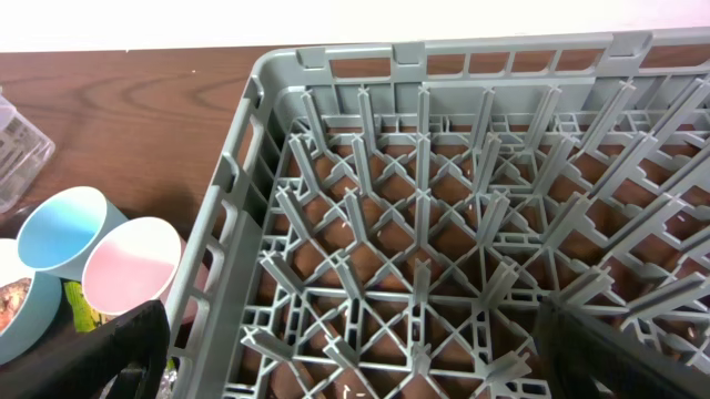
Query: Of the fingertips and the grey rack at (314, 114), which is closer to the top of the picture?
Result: The grey rack at (314, 114) is nearer the top of the picture than the fingertips.
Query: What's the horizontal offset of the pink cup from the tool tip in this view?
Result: Roughly 164 millimeters to the left.
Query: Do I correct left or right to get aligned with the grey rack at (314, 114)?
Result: For the grey rack, it's left.
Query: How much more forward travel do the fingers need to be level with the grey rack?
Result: About 291 millimeters along the axis.
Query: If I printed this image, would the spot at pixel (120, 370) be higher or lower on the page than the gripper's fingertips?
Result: The spot at pixel (120, 370) is lower in the image.
